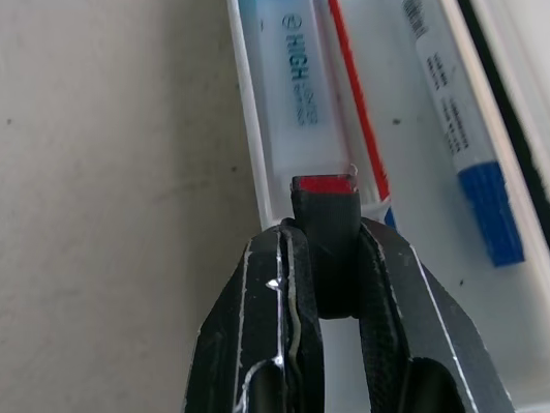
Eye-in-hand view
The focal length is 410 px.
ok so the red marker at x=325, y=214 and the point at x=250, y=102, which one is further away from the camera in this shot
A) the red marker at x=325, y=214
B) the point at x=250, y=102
B) the point at x=250, y=102
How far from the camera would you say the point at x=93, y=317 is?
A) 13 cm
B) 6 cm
A) 13 cm
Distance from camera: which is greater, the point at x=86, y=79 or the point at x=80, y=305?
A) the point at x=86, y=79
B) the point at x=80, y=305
A) the point at x=86, y=79
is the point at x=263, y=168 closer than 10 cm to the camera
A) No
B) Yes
A) No
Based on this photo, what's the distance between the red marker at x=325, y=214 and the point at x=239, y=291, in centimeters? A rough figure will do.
3 cm
